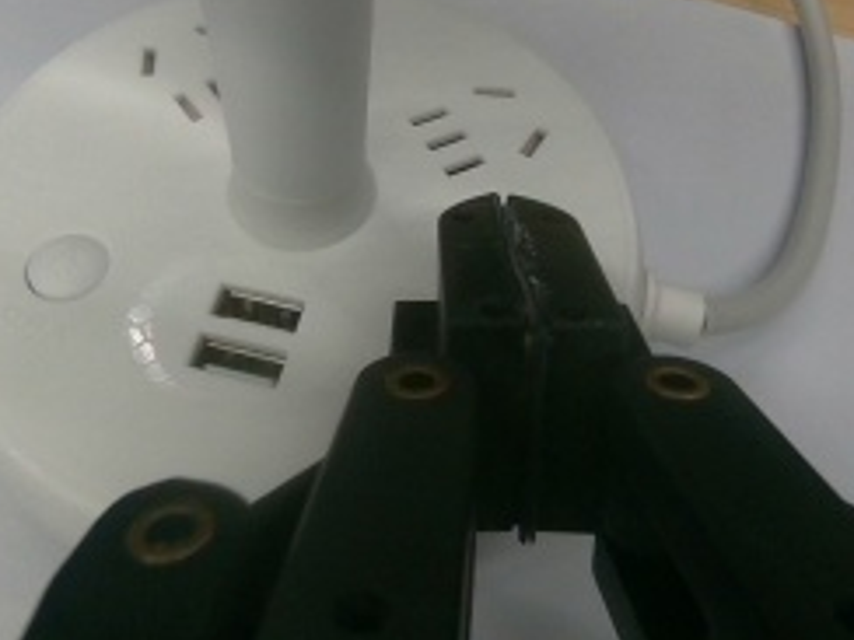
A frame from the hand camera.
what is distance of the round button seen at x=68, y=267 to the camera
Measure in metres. 0.119 metres
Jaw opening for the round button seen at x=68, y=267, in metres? 0.012 metres
